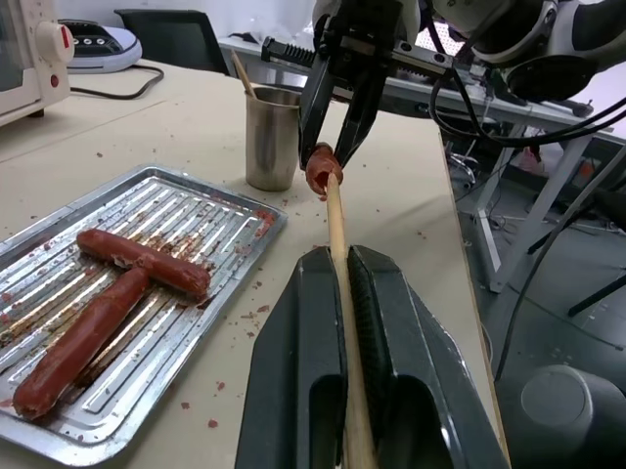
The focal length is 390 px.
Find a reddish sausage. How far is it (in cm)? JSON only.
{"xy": [66, 359], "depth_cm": 17.6}
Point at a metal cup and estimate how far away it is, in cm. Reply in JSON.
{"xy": [272, 112], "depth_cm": 34.4}
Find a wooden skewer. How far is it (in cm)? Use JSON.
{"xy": [359, 454], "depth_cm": 6.4}
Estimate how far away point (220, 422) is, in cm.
18.1
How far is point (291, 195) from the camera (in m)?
0.387
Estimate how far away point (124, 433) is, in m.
0.161
